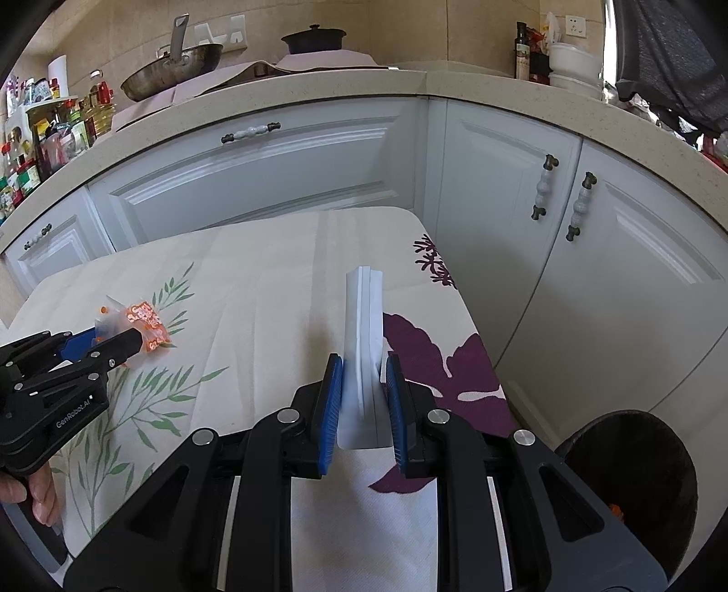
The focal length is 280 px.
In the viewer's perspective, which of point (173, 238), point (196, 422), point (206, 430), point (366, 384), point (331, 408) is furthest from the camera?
point (173, 238)

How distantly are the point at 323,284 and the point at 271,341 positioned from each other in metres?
0.064

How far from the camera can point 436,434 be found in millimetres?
71

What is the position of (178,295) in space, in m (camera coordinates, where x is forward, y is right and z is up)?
(0.219, -0.173, -0.002)

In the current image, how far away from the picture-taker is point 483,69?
565mm

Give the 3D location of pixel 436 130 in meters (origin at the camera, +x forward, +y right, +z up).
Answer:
(0.577, 0.170, 0.391)

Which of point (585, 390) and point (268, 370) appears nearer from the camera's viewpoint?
point (268, 370)

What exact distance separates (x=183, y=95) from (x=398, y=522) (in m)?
0.705

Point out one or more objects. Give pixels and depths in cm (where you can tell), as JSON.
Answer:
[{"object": "folded white paper", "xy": [362, 328], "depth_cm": 12.8}, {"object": "dark round bin", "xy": [637, 483]}]

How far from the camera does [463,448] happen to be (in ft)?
0.203

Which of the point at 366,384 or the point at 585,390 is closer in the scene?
the point at 366,384

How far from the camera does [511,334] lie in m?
0.583

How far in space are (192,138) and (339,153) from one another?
0.322 m

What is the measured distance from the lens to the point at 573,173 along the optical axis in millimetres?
315

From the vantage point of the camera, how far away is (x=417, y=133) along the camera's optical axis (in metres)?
0.603

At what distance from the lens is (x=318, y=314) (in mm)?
196

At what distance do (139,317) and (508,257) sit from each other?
1.971 ft

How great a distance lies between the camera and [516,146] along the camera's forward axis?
1.307 feet
